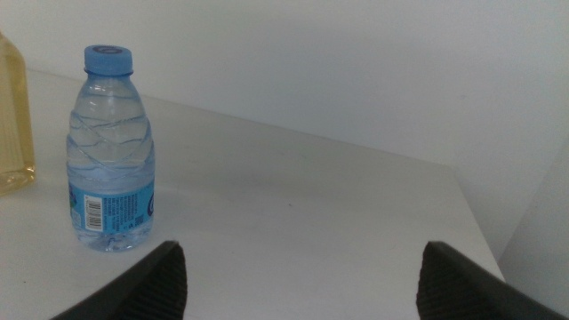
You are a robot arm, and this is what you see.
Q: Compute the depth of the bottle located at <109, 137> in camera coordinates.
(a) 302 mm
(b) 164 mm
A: a
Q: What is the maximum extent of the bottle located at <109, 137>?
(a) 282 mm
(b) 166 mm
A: b
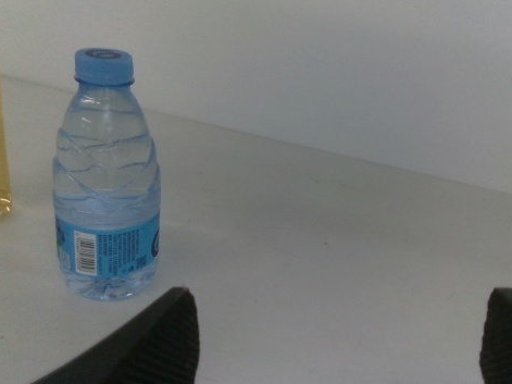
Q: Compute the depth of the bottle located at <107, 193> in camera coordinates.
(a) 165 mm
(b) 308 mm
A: b
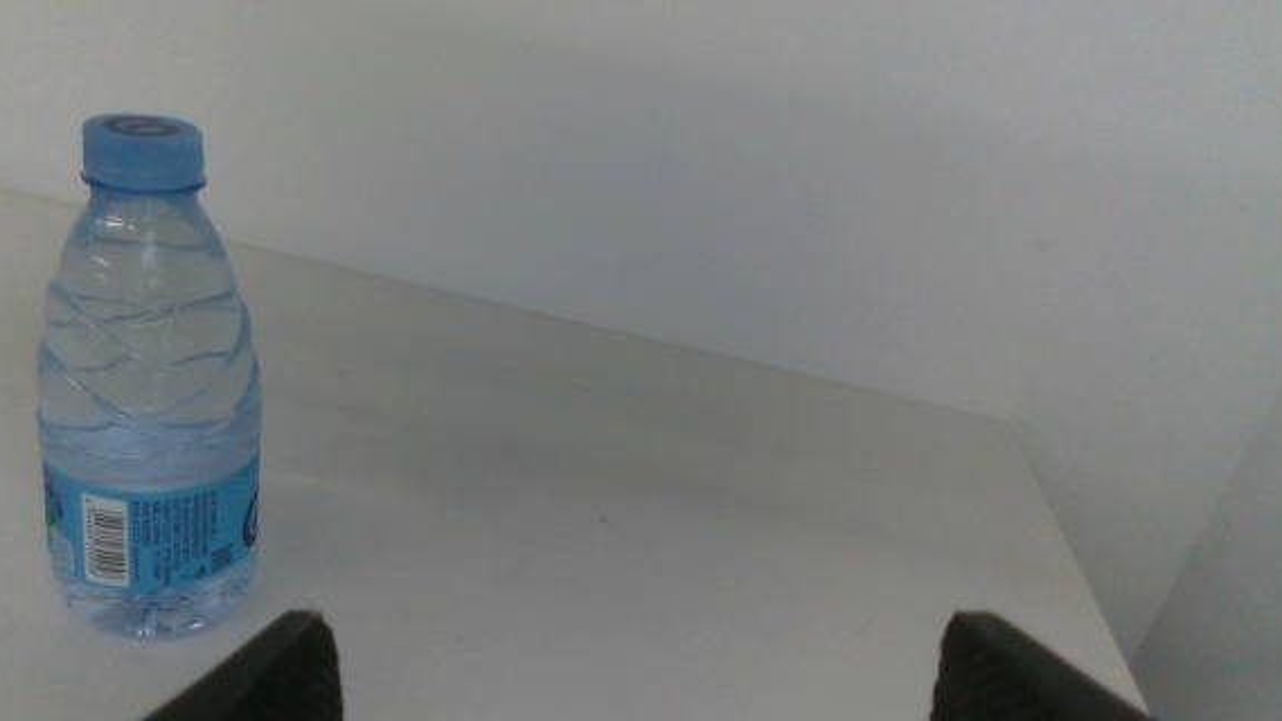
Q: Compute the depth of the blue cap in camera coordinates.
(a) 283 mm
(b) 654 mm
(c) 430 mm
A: a
